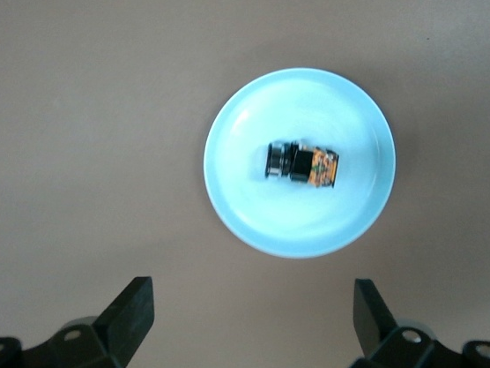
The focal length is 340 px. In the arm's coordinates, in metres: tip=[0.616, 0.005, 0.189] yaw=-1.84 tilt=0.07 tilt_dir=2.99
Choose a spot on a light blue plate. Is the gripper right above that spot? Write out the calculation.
Light blue plate: pixel (285, 217)
Where the gripper would land: (263, 200)
Gap right in the picture ≈ 0.022 m
Gap up in the picture ≈ -0.019 m
Picture right, in the arm's axes = (cos(yaw), sin(yaw)) = (cos(-1.84), sin(-1.84)) = (-0.266, -0.964)
Picture up, in the arm's axes = (-sin(yaw), cos(yaw)) = (0.964, -0.266)
Move = gap right × picture right + gap up × picture up = 0.022 × (-0.266, -0.964) + (-0.019) × (0.964, -0.266) = (-0.024, -0.016) m
Target = tip + move = (0.616, 0.005) + (-0.024, -0.016) = (0.592, -0.011) m
Distance to move = √((-0.024)² + (-0.016)²) = 0.029 m
Lined up (within 0.02 m)? 0.029 ≥ 0.02, so no
